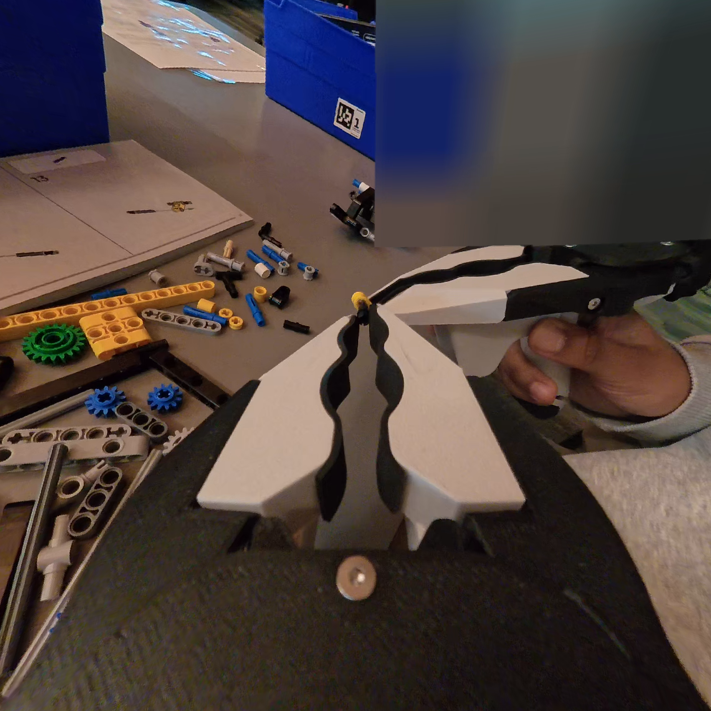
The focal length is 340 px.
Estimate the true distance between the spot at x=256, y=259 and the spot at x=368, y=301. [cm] Around 10.5 centimetres
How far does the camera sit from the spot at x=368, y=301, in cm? Around 17.1 centimetres
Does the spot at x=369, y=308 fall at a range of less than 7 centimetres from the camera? Nope
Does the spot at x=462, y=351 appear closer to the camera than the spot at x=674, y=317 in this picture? Yep
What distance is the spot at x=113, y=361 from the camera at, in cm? Around 15.5 centimetres
